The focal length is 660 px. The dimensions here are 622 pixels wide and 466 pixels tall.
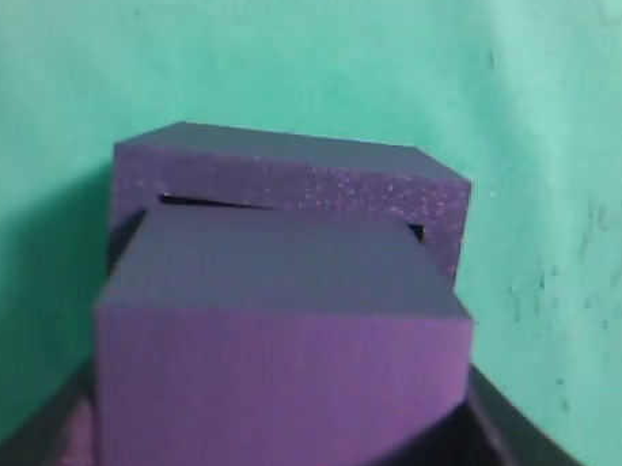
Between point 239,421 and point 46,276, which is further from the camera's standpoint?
point 46,276

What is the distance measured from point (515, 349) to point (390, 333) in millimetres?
155

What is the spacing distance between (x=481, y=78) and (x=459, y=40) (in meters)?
0.014

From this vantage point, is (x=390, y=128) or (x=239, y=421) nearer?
(x=239, y=421)

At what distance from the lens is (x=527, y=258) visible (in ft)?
0.765

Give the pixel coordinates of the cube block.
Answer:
[280,393]

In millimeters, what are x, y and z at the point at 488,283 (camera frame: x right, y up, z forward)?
(61, -17, 235)

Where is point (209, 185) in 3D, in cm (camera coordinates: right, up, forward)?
(-2.3, 1.1, 14.9)

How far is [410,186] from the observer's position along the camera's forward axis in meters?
0.150

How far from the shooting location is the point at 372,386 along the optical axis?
0.335ft

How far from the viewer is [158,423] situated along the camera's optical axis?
0.102 meters

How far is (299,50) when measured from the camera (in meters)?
0.218

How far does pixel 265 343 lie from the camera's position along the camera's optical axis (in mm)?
99

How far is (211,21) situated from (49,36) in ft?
0.178

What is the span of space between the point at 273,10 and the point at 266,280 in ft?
0.437

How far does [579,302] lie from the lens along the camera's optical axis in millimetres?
237

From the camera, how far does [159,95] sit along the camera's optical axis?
0.221 metres

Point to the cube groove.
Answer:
(179, 203)
